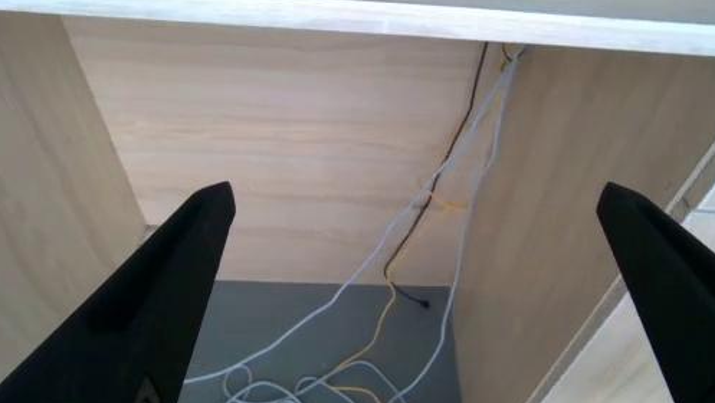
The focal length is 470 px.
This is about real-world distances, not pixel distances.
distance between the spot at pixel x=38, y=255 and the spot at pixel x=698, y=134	0.902 m
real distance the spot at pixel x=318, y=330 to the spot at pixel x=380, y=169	0.462 m
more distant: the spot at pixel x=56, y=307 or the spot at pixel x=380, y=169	the spot at pixel x=380, y=169
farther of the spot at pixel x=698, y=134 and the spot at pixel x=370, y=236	the spot at pixel x=370, y=236
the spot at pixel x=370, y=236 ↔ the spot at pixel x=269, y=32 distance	0.539 m
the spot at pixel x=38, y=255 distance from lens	0.799 m
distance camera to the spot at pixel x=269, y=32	0.828 m
